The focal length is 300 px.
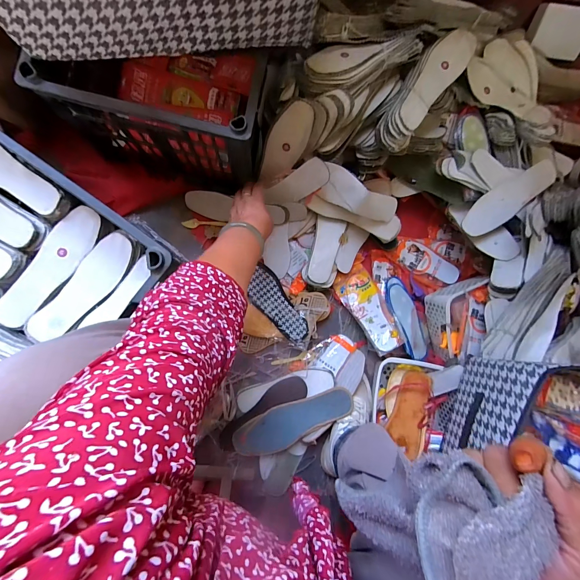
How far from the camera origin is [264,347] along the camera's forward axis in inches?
27.37

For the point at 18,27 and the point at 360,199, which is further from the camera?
the point at 360,199

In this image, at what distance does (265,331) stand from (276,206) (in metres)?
0.280

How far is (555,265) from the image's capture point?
584 mm

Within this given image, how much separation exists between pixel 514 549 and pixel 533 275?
0.589 meters

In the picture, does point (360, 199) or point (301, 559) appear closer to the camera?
point (301, 559)

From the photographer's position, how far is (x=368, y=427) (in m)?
0.543

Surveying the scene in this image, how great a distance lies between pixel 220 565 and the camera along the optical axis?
17.9cm

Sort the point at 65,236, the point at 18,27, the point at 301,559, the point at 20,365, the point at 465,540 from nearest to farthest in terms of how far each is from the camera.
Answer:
1. the point at 465,540
2. the point at 301,559
3. the point at 20,365
4. the point at 18,27
5. the point at 65,236

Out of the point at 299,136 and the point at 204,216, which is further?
the point at 204,216

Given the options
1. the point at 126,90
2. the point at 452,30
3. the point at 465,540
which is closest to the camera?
the point at 465,540

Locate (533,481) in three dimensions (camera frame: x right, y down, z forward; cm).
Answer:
(14.1, 11.1, 17.3)

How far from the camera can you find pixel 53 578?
95 millimetres

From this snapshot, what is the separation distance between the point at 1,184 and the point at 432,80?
79.4 cm

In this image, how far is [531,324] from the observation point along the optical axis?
0.608 metres

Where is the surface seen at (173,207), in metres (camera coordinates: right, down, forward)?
(-0.271, -0.192, 0.692)

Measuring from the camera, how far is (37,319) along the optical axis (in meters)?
0.501

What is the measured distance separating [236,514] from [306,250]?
1.786 ft

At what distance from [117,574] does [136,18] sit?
0.533 meters

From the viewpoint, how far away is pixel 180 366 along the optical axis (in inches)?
8.27

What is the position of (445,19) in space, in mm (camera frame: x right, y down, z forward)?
(287, -498, 549)

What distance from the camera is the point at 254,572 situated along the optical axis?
192 millimetres

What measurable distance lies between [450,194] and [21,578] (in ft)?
2.596
